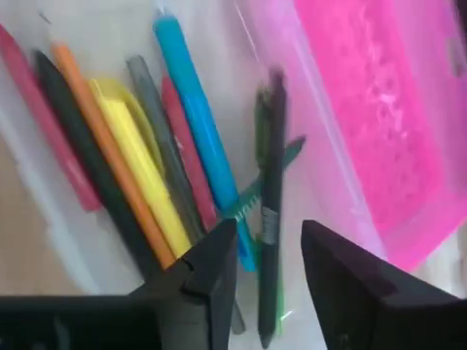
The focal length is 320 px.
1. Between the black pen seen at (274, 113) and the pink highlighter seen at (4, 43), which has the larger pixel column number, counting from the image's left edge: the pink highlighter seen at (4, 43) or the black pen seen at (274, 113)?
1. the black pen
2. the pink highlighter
1
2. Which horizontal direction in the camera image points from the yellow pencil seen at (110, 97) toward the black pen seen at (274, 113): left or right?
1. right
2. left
1
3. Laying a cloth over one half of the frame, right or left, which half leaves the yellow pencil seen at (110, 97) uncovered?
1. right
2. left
1
